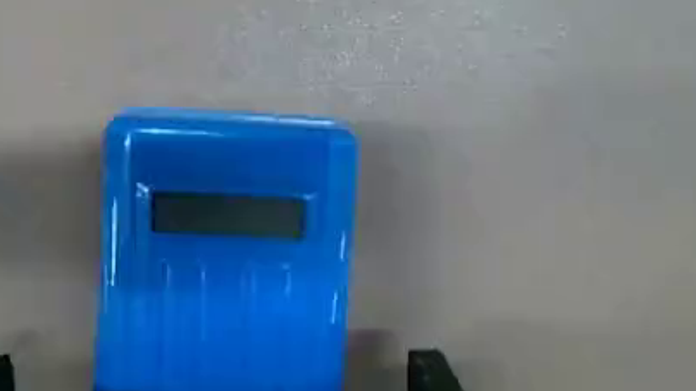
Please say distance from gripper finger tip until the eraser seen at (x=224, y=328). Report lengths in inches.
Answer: I'd put it at 1.1 inches.
